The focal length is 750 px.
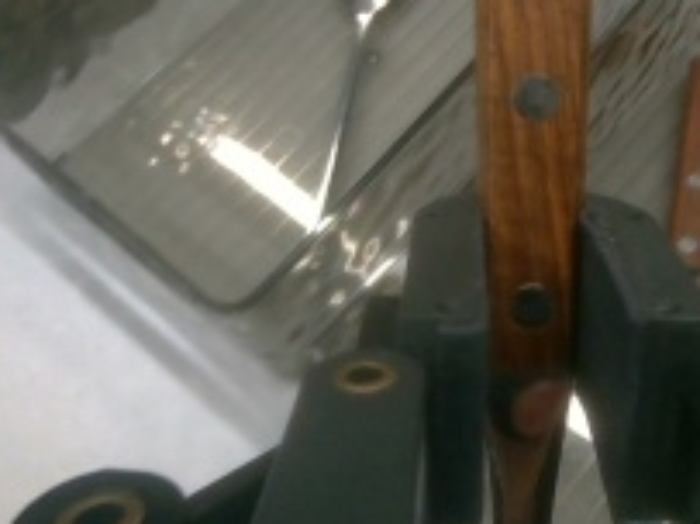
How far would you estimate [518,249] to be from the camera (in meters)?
0.081

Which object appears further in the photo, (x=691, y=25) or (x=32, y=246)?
(x=32, y=246)

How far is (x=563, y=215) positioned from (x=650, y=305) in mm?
14

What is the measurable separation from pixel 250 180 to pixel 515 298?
240mm

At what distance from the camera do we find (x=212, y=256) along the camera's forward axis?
0.990 ft

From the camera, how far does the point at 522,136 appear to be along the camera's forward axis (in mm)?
75

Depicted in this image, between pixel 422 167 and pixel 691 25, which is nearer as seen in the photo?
pixel 422 167

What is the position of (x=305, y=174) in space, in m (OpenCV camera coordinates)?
(-0.017, -0.036, 0.310)

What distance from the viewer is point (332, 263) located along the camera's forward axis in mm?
228

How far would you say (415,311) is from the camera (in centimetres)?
7.3

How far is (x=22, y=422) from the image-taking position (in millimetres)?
288

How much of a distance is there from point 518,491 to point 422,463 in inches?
1.40

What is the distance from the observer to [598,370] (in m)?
0.081

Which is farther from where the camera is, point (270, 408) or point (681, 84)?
point (681, 84)

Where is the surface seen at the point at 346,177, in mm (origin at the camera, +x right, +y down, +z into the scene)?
(0, -34, 305)

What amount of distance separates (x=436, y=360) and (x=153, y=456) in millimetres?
224

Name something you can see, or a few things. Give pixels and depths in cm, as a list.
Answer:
- riveted handle (532, 49): 7.3 cm

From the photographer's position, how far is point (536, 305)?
0.274ft
